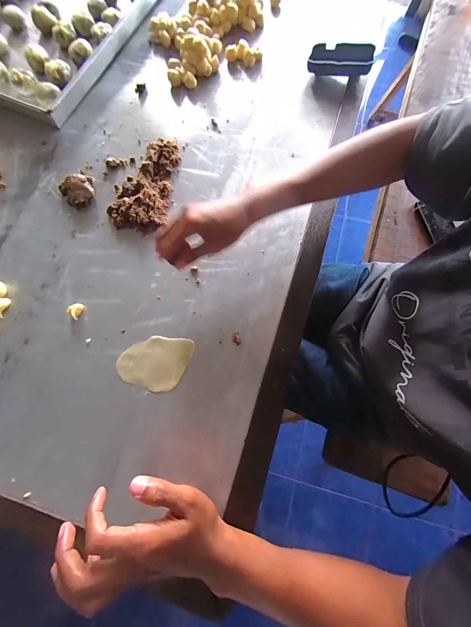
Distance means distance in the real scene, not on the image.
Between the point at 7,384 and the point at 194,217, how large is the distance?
0.343m

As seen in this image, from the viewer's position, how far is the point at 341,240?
1137mm

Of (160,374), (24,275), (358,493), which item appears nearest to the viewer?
(160,374)

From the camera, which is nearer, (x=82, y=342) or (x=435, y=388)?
(x=435, y=388)

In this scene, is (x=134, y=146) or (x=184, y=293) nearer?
(x=184, y=293)

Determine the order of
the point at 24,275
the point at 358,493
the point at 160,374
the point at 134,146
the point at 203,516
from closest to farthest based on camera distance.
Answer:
the point at 203,516, the point at 160,374, the point at 24,275, the point at 134,146, the point at 358,493

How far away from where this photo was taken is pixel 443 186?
263 millimetres

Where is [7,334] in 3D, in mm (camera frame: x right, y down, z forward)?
(-330, 31, 339)

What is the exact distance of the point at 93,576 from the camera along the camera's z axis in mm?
188

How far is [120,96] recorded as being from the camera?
0.434 metres

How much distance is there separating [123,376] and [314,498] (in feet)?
3.331

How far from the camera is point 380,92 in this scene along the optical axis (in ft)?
4.372

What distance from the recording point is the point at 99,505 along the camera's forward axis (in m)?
0.210

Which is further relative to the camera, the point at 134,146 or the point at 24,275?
the point at 134,146

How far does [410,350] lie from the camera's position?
291 mm

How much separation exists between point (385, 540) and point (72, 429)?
1249 millimetres

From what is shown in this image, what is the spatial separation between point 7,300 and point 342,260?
3.934 feet

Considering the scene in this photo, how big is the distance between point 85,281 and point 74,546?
0.306m

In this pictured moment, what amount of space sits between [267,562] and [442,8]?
5.033 ft

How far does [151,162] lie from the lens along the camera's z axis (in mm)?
378

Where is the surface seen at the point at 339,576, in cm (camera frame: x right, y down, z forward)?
(11.5, 29.1, 25.9)

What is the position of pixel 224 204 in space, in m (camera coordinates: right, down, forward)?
(-0.013, -0.129, 0.277)

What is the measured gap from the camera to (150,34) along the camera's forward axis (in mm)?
454
